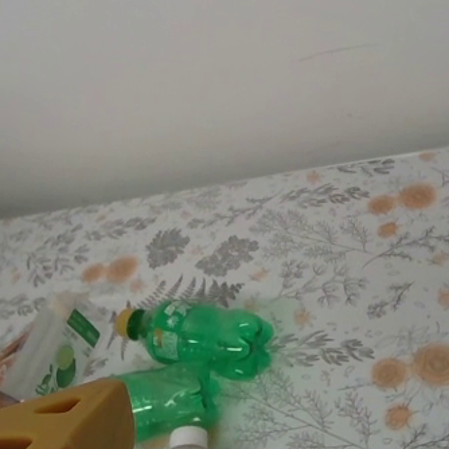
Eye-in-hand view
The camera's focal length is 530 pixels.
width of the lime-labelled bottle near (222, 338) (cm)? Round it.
5 cm or so.
